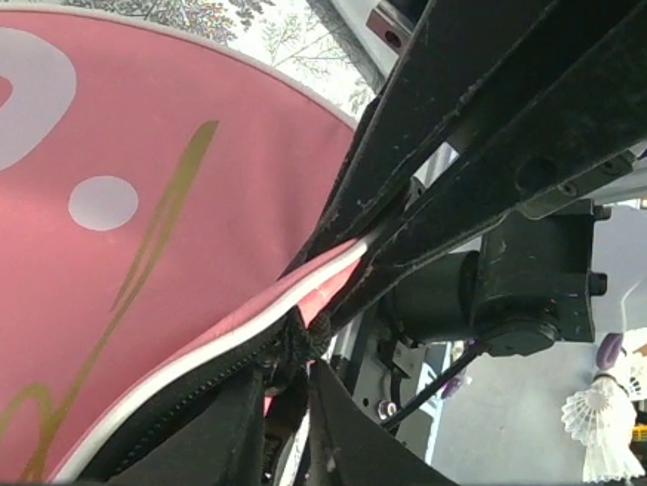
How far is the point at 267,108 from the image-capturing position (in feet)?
0.710

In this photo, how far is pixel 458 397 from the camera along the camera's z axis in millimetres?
534

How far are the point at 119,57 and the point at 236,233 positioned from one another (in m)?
0.082

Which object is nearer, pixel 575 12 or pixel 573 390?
pixel 575 12

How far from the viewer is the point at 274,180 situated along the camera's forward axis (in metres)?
0.202

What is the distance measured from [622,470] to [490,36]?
2.502 feet

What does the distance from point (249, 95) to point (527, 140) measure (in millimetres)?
114

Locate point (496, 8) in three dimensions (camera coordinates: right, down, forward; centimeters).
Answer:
(3.1, -4.3, 12.0)

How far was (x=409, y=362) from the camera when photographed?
463 mm

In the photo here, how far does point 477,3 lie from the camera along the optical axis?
0.122m

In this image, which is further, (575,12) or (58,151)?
(58,151)

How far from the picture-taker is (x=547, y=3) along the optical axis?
11.5 cm

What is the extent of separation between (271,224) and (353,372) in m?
0.253

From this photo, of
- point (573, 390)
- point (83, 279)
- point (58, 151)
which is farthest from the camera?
point (573, 390)

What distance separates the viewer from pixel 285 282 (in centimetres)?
14.6

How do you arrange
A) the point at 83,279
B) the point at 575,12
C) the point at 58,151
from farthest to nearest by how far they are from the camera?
the point at 58,151 > the point at 83,279 > the point at 575,12

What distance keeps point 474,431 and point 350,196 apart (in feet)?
1.481

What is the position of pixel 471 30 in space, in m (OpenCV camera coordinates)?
(0.028, -0.040, 0.125)

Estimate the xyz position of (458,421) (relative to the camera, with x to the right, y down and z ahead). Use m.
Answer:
(0.112, 0.150, 0.528)

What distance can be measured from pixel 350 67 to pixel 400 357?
0.219 metres

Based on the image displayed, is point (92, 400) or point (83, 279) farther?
point (83, 279)

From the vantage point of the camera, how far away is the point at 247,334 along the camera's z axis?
13.1 cm

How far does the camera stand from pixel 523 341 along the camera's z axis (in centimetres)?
38.6
